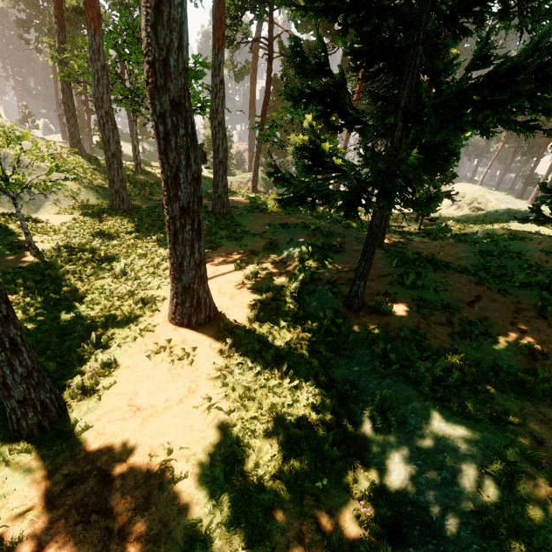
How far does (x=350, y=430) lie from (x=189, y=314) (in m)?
4.96

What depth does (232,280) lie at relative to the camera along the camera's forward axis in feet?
35.1

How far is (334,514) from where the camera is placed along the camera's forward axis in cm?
420

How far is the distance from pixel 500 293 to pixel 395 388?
23.0 feet

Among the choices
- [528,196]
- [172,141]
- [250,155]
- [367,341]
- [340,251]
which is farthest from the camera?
[528,196]

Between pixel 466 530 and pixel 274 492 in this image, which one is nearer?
pixel 466 530

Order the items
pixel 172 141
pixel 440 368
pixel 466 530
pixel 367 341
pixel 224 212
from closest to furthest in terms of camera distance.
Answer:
pixel 466 530
pixel 440 368
pixel 172 141
pixel 367 341
pixel 224 212

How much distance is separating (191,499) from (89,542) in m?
1.35

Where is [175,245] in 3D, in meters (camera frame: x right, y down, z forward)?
(-2.55, -0.76, 7.08)

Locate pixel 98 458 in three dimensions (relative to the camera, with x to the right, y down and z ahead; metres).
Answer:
(-3.04, 3.13, 4.76)

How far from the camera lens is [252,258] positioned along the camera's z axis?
1269 cm

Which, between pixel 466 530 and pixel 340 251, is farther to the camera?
pixel 340 251

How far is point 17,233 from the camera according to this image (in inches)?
513

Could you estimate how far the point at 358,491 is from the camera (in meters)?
4.51

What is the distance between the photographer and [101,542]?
3.76m

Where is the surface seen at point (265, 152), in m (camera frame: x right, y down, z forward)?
(-2.19, -24.98, 56.70)

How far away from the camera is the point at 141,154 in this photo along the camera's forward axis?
61339 millimetres

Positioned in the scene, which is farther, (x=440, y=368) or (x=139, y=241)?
(x=139, y=241)

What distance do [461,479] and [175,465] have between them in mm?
4378

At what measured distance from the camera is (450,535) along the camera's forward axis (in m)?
3.56

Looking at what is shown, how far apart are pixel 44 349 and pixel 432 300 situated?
11.0 meters

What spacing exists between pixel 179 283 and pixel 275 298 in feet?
10.7

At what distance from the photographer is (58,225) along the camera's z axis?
48.3 feet
